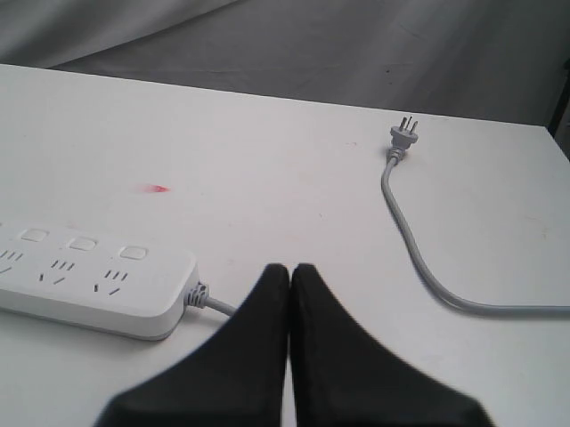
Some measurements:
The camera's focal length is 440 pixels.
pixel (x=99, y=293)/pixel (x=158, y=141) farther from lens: pixel (x=158, y=141)
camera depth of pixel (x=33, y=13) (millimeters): 1174
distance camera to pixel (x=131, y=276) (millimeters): 318
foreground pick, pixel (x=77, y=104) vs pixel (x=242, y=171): pixel (x=242, y=171)
